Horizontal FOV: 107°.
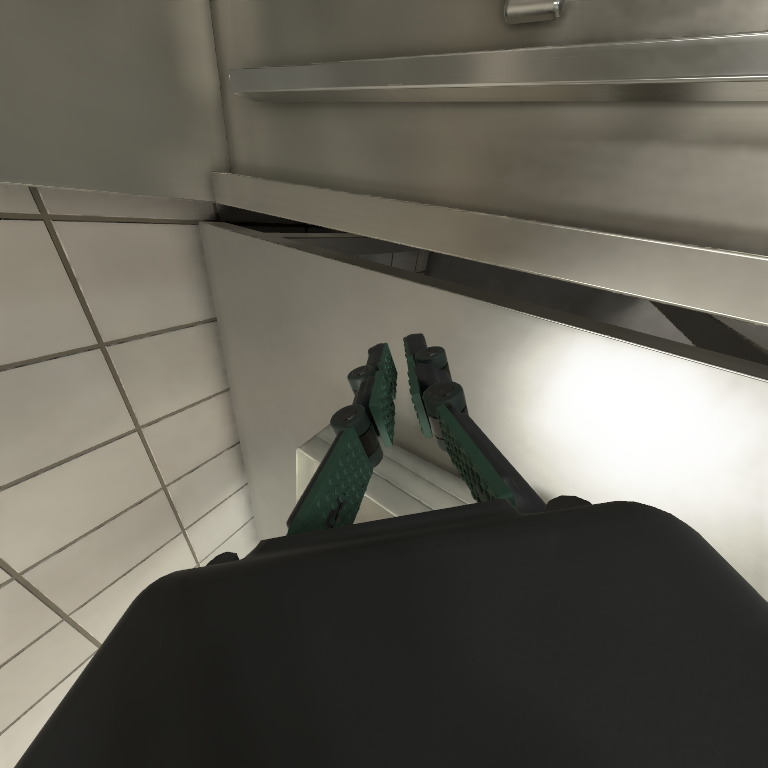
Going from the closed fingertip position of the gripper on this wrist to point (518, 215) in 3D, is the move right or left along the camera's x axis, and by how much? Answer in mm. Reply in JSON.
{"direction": "right", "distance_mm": 85}

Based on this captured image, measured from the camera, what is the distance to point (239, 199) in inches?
11.79

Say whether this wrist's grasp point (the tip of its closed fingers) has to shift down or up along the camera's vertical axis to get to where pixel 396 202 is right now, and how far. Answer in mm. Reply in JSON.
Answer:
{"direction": "up", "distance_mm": 129}

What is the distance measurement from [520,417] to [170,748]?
27.0 cm

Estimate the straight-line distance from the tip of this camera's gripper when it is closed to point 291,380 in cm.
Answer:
29.3

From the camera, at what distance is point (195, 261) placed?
0.412 meters

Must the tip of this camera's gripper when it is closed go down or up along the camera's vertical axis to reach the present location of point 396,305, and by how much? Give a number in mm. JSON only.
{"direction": "up", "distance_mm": 68}

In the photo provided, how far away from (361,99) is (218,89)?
18.2 cm

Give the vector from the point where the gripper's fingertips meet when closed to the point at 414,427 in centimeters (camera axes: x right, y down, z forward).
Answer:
(2.6, 6.0, 16.0)

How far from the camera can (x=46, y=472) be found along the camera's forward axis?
36.1 centimetres

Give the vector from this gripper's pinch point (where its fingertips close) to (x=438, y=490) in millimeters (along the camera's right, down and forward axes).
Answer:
(48, 121, 128)

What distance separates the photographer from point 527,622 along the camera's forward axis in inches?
1.23

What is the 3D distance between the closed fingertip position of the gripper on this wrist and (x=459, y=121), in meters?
0.180

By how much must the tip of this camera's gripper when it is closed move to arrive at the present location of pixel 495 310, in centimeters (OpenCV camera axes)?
(8.2, -5.1, 6.2)

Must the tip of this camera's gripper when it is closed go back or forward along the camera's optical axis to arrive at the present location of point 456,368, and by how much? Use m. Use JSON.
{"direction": "forward", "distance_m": 0.101}

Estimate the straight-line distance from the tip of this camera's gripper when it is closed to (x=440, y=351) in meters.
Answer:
0.035

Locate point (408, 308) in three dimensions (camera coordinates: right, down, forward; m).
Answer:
(0.024, -0.073, 0.273)

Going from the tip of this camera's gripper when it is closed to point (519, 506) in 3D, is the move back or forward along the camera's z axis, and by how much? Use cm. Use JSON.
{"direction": "back", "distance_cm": 10.2}

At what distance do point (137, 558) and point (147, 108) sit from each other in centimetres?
67.4

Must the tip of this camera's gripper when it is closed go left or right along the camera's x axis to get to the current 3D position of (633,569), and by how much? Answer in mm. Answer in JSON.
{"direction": "right", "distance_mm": 19}
